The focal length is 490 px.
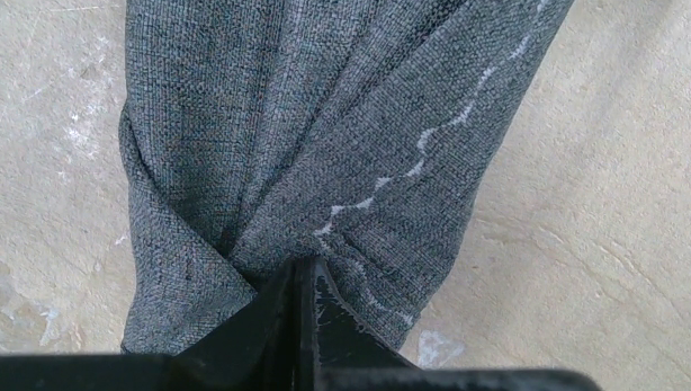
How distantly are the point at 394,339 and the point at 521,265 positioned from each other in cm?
5.3

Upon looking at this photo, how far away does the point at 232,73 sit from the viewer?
0.416 ft

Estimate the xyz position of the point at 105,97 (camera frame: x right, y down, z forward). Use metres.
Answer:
(-0.070, -0.028, 0.137)

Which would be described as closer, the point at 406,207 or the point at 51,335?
the point at 406,207

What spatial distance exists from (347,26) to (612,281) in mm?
130

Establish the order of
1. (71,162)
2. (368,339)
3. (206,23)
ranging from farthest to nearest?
(71,162) → (206,23) → (368,339)

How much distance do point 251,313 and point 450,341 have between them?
97 millimetres

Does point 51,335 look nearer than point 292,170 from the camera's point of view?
No

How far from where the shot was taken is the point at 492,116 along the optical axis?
0.13 m

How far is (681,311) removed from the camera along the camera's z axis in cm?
18.1

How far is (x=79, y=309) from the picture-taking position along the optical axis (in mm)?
156

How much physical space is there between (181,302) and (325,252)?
0.04 m

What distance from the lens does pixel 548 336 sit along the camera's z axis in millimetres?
179

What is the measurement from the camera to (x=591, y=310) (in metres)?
0.18

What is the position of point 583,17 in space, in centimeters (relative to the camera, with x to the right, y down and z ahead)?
(7.1, -5.3, 14.4)

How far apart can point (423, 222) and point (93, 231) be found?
4.00 inches

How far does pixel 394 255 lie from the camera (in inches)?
5.60

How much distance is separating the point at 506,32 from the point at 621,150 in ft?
0.22

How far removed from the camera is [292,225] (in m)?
0.13

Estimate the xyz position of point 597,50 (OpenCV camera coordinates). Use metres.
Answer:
(0.076, -0.044, 0.148)

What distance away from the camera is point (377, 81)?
0.12 m

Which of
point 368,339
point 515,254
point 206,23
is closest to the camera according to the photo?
point 368,339
